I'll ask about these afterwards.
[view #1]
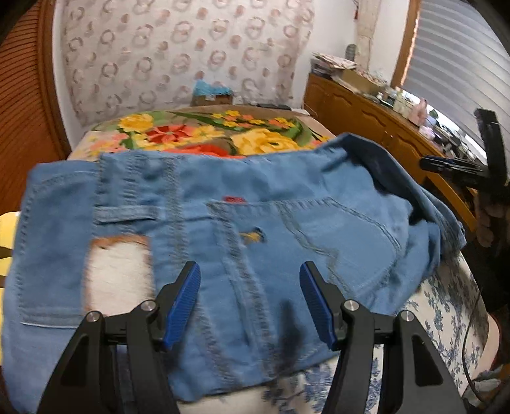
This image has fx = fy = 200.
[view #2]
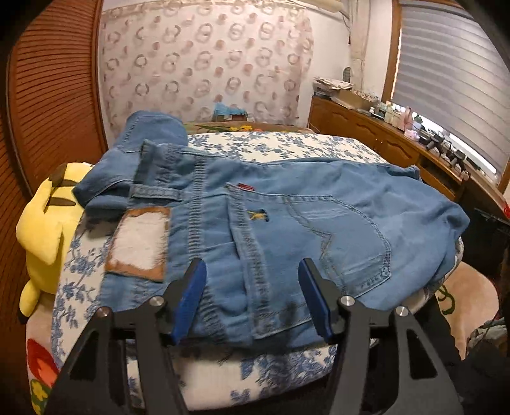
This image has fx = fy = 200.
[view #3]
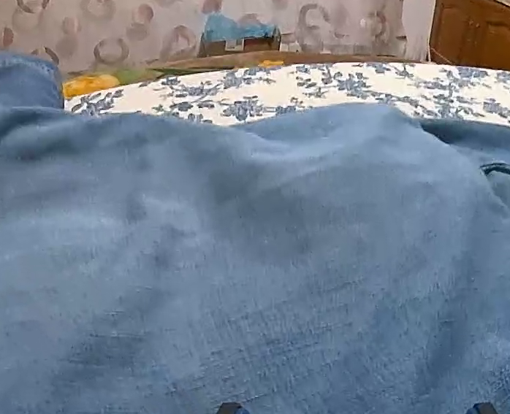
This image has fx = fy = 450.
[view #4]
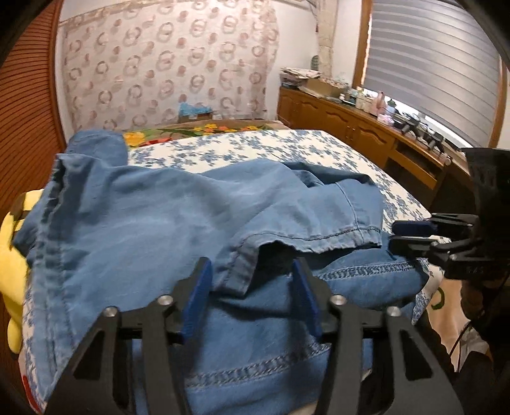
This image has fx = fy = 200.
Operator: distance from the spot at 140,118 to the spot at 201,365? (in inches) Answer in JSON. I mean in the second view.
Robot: {"estimate_in": 15.7}
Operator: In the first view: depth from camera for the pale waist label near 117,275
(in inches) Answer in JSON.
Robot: {"estimate_in": 4.3}
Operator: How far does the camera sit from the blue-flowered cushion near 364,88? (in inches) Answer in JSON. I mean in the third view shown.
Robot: {"estimate_in": 15.3}
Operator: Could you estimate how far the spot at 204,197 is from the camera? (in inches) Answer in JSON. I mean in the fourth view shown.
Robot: {"estimate_in": 7.2}
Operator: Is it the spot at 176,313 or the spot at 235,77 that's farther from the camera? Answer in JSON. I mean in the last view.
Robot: {"estimate": "spot at 235,77"}
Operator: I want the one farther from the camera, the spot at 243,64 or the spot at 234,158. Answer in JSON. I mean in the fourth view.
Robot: {"estimate": "spot at 243,64"}
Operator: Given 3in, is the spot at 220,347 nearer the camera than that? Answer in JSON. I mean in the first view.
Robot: {"estimate": false}
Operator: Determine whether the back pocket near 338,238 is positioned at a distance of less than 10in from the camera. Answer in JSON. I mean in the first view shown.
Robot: {"estimate": true}
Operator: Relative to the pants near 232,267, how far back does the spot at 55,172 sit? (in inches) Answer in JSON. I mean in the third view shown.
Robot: {"estimate_in": 1.2}
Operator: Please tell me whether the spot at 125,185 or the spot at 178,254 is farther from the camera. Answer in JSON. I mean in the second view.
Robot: {"estimate": "spot at 125,185"}
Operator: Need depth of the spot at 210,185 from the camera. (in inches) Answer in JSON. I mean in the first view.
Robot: {"estimate_in": 7.4}
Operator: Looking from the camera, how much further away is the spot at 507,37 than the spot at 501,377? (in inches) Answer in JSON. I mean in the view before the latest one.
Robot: {"estimate_in": 58.2}
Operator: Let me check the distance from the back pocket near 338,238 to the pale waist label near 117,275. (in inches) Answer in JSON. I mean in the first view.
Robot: {"estimate_in": 7.6}
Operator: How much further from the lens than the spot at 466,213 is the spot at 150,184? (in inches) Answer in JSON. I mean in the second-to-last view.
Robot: {"estimate_in": 1.1}
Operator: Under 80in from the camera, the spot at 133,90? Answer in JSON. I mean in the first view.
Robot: {"estimate": true}
